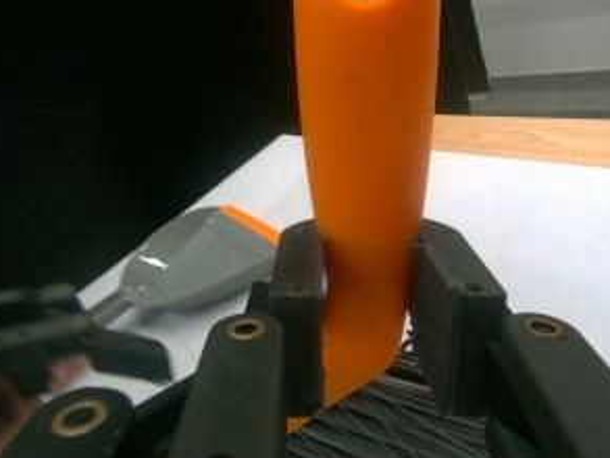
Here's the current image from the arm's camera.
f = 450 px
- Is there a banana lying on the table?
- No, there is no banana on the table.
- Judging from the image, how far is the brush @ (365, 140) from the surface at (125, 169)? In mm, please.
- It comes to 736 mm.
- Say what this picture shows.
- A dark gripper holds an orange-handled brush over a white surface, with a grey dustpan lying nearby.
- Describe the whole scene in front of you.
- Your dark gripper fingers are holding an upright orange handle, with dark bristles below it. A grey dustpan with an orange edge lies on the white surface to the left, near part of another dark gripper. The background is mostly black, with a strip of light wood and a grey area on the right.
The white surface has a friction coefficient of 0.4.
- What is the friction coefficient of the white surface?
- The white surface has a friction coefficient of 0.4.
